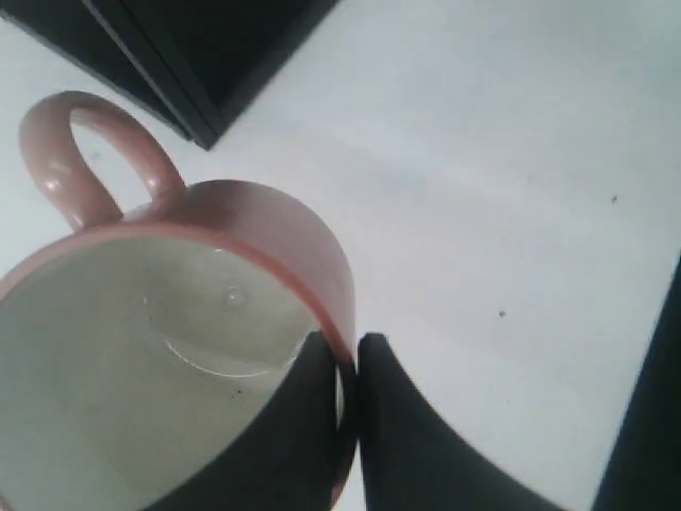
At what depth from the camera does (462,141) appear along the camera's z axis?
1.073 ft

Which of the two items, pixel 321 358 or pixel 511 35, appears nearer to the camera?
pixel 321 358

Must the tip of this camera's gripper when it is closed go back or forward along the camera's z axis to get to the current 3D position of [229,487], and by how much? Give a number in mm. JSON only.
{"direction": "back", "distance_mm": 56}

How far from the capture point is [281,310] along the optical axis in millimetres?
176

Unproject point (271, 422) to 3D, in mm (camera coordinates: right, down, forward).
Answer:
(-10, 29, 80)

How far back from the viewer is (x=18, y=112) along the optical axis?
37.8 cm

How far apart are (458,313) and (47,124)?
0.234 metres

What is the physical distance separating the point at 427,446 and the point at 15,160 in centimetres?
38.2

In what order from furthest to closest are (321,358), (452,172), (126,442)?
(452,172), (126,442), (321,358)

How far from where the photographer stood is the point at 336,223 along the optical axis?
1.048 ft

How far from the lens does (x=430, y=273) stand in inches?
11.92

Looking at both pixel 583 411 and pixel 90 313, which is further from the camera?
pixel 583 411

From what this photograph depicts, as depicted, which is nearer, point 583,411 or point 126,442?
point 126,442

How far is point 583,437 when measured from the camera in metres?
0.267

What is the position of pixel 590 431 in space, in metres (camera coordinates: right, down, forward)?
(0.127, 0.101, 0.268)

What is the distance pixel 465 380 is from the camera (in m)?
0.282

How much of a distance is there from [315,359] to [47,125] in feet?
0.238

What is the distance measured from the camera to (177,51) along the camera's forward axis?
0.882ft

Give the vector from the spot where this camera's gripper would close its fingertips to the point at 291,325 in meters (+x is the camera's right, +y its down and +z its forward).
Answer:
(-0.018, 0.000, 0.057)

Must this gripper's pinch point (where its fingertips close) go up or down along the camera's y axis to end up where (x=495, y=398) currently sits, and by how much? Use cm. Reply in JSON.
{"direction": "down", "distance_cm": 5.6}

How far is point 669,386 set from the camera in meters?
0.269

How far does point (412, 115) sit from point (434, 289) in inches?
4.51

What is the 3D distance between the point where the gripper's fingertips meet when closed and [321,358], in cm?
2.1

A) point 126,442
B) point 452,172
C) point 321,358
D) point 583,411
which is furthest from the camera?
point 452,172

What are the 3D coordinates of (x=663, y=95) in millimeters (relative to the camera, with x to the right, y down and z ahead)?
(197, -83, 320)

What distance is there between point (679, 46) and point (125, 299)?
1.161 feet

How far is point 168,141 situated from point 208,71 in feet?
0.191
